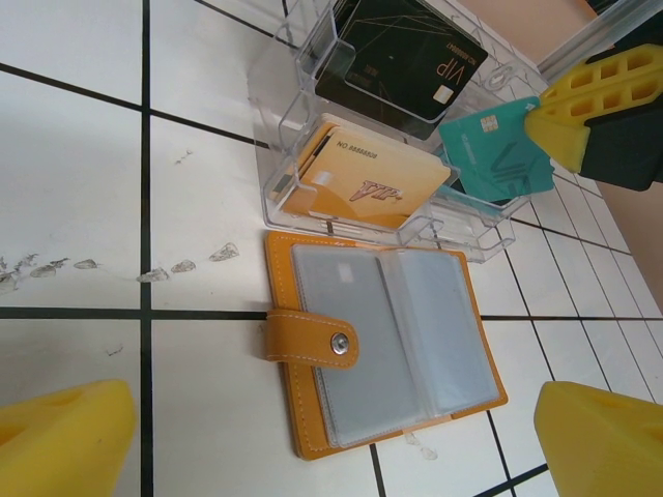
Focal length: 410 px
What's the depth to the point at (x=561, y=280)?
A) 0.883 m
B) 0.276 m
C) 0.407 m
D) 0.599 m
C
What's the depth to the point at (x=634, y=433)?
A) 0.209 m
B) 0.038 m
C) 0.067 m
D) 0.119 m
C
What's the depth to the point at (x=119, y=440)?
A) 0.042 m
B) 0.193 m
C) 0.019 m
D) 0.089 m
D
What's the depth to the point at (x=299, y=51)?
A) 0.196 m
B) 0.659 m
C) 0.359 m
A
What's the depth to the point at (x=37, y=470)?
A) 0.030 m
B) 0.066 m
B
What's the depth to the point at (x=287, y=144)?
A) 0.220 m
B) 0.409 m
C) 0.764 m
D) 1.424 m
A
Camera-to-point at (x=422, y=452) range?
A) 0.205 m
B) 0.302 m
A
